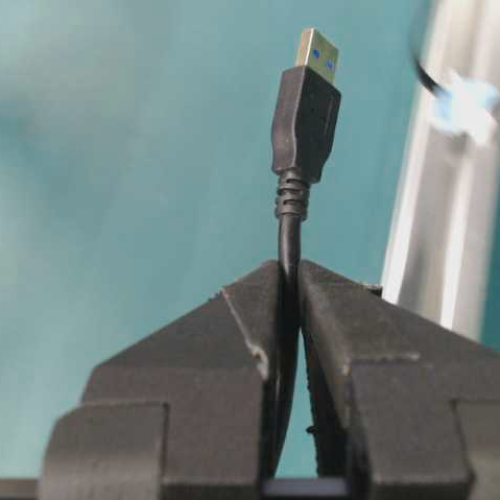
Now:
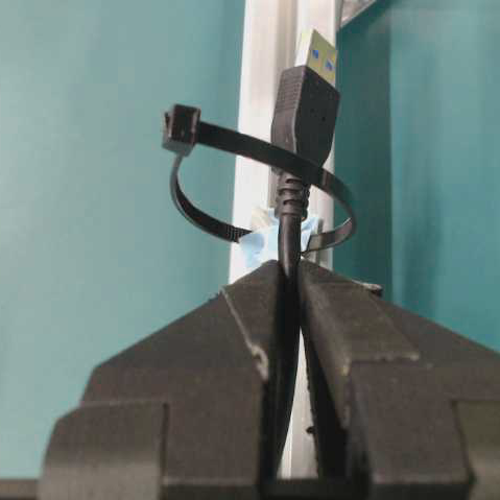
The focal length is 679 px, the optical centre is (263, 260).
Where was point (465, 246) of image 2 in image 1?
out of view
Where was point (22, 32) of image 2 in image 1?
out of view
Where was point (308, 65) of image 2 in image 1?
moved
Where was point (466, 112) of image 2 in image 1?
out of view
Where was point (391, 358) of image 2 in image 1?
on the gripper
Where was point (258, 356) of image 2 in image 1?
on the gripper
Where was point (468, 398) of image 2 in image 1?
on the gripper
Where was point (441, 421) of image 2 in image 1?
on the gripper
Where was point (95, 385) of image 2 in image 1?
on the gripper
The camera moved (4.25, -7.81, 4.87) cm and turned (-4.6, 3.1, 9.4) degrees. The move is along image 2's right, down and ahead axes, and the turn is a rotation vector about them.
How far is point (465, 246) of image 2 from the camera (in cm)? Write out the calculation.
Same point in image 1: out of view, so can't triangulate
Depth ≈ 21.8 cm
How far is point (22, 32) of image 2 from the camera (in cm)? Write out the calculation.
Same point in image 1: out of view, so can't triangulate
Depth ≈ 27.0 cm
